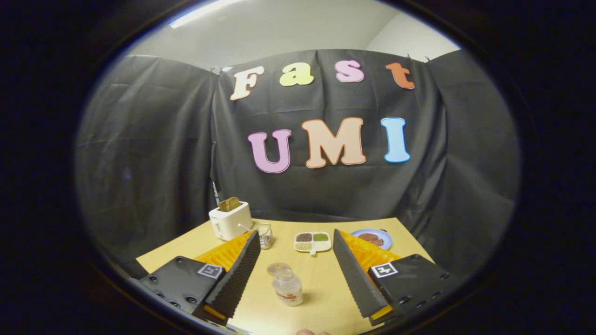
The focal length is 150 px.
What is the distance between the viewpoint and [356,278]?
0.070 m

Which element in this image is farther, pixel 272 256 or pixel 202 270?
pixel 272 256

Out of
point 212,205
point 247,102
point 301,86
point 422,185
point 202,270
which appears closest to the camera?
point 202,270

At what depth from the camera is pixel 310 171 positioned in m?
0.867

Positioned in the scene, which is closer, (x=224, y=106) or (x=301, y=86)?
(x=301, y=86)

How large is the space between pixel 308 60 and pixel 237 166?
981 mm

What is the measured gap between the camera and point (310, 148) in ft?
2.765

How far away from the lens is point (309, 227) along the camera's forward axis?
73.3 cm

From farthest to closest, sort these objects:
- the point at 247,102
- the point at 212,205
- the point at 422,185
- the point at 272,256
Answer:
the point at 212,205, the point at 247,102, the point at 422,185, the point at 272,256

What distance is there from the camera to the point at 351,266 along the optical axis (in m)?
0.085

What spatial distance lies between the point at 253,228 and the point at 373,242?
1.915ft

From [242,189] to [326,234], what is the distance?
0.691 metres

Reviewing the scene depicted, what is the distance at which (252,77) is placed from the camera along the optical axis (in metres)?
0.855

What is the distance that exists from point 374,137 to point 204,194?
121.6cm

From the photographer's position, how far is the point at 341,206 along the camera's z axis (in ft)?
2.774

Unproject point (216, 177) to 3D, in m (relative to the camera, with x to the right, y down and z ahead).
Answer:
(-0.664, 0.040, 1.065)

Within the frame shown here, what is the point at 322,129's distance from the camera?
80.4 cm

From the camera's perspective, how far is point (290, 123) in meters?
0.848

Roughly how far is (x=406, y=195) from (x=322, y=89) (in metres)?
0.847

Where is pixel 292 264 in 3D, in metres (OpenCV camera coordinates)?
(-0.031, 0.355, 0.429)

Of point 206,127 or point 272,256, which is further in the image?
point 206,127

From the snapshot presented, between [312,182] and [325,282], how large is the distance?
24.67 inches

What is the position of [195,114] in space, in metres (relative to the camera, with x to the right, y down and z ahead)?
(-0.796, -0.509, 0.866)
